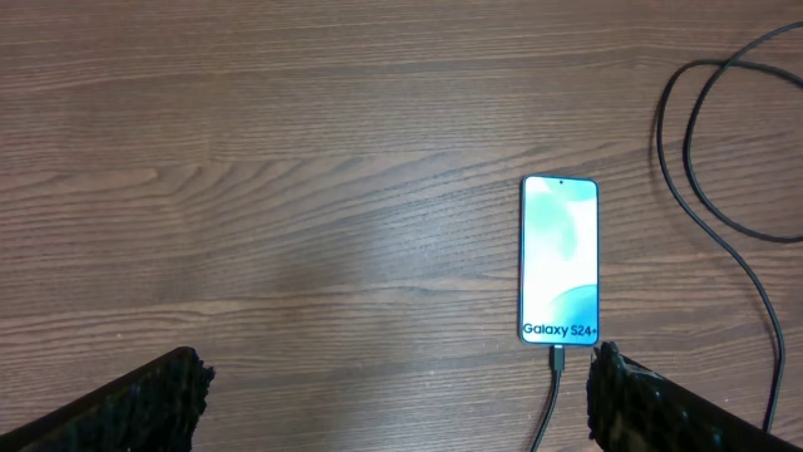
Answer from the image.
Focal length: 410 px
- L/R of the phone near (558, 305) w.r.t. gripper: Right.
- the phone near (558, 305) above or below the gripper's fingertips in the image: Above.
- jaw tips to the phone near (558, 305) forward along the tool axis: 23.6 centimetres.
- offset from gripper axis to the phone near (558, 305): Right 14.5 centimetres; down 16.0 centimetres.
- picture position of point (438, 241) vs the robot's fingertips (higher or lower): Higher.
